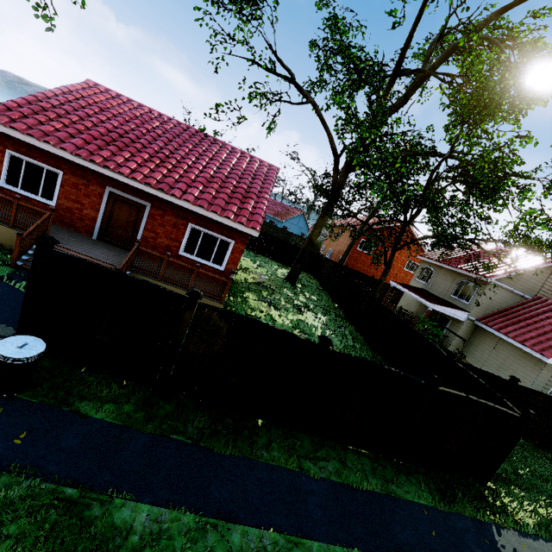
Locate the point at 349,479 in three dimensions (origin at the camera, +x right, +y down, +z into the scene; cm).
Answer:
(167, 463, 627)

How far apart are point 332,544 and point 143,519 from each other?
3.21 meters

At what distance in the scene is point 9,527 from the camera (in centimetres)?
344

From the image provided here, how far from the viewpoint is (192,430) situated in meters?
5.63

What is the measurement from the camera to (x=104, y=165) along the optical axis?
1005cm

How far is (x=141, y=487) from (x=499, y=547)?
25.9ft

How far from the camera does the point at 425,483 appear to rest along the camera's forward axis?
7129 millimetres

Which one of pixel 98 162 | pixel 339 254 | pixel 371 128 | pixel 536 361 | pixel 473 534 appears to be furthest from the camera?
pixel 339 254

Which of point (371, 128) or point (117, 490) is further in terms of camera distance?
point (371, 128)

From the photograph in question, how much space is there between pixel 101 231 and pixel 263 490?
10968 mm

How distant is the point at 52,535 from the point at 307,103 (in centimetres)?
2067

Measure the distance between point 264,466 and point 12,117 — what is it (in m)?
13.9

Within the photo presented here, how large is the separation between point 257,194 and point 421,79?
44.8ft

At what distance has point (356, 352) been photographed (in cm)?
1334

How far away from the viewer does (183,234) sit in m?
11.6

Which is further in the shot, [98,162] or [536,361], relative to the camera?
[536,361]

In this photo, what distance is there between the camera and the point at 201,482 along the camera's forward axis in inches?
192

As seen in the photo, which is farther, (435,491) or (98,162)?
(98,162)

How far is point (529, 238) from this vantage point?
12844mm

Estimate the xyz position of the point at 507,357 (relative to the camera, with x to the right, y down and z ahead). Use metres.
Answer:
(14.81, 5.21, 17.66)

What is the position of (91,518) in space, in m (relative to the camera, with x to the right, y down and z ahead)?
(-2.55, 3.36, 3.82)

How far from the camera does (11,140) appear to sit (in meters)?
10.2

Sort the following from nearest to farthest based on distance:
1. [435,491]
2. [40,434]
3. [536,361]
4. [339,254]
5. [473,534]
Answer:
[40,434], [473,534], [435,491], [536,361], [339,254]
